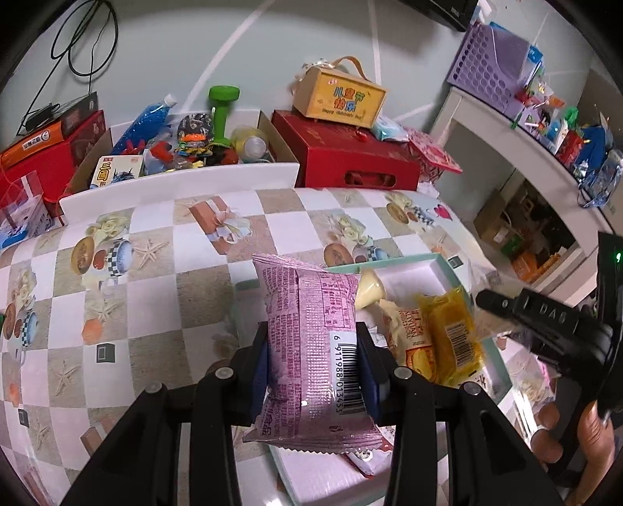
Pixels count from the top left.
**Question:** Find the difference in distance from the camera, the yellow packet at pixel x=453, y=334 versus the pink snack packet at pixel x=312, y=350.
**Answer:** approx. 10.6 centimeters

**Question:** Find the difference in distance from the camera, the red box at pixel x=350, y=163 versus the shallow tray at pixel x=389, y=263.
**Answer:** approx. 16.3 centimeters

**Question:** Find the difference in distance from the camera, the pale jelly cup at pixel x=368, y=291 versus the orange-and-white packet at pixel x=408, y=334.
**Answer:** approx. 3.3 centimeters

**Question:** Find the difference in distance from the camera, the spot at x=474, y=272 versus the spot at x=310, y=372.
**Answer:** approx. 9.8 centimeters

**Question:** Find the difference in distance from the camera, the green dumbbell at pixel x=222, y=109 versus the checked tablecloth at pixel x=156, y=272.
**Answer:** approx. 21.4 centimeters

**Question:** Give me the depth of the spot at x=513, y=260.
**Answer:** approx. 130.8 centimeters

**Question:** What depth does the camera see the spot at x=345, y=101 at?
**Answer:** approx. 47.9 centimeters

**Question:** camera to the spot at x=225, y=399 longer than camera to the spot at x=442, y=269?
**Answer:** no

